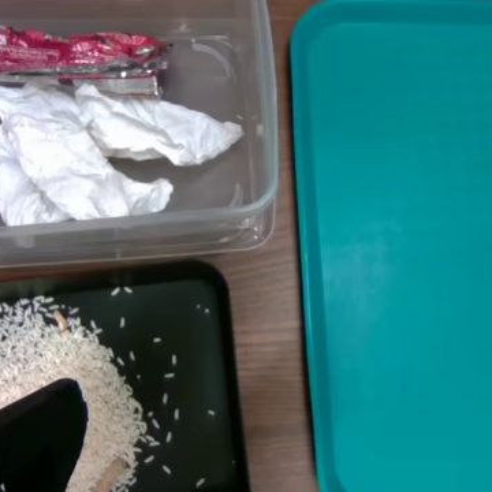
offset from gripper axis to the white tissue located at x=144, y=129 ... 10.4 cm to the left; 1.2 cm up
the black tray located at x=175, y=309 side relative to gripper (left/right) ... left
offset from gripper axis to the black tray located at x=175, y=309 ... 8.9 cm to the left; 11.1 cm down
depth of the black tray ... 32.3 cm
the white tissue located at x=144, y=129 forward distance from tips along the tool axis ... 23.2 cm
